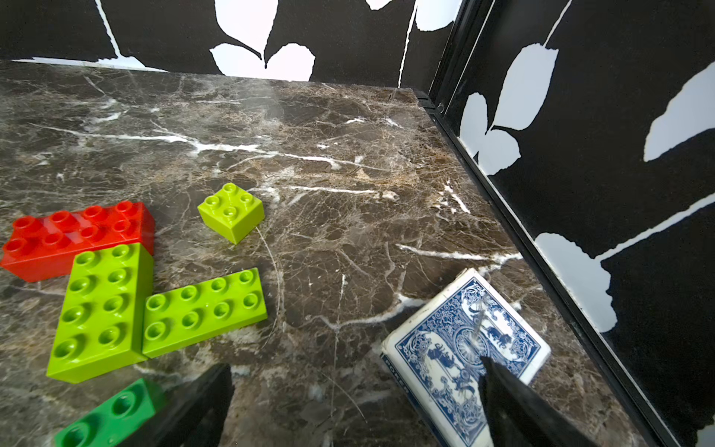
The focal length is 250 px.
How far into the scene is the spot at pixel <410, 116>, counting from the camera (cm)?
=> 34.6 cm
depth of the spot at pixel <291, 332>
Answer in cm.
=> 15.9 cm
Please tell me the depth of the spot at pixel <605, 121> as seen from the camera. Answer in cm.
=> 23.0 cm
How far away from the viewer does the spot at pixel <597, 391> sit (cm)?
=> 16.6 cm
